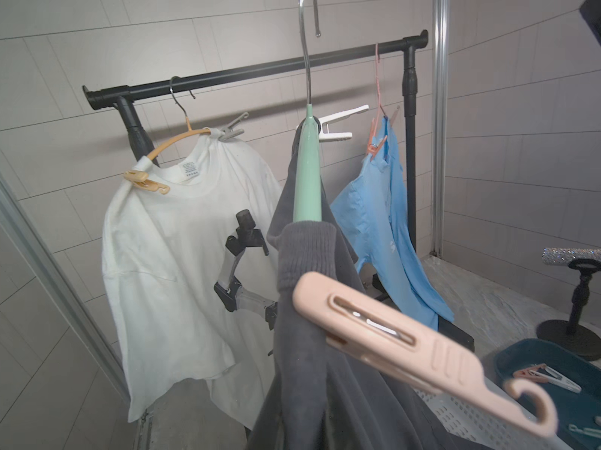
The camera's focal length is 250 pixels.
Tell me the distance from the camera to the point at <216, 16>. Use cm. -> 59.2 centimeters
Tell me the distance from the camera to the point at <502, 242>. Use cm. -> 84.4 centimeters
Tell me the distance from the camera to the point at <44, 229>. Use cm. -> 56.2 centimeters
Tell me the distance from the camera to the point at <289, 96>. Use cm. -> 70.1 centimeters
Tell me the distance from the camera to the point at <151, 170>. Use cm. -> 38.1 centimeters
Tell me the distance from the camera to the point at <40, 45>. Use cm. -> 50.5 centimeters
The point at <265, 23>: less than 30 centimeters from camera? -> no
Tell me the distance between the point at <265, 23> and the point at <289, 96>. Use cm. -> 15.8 centimeters
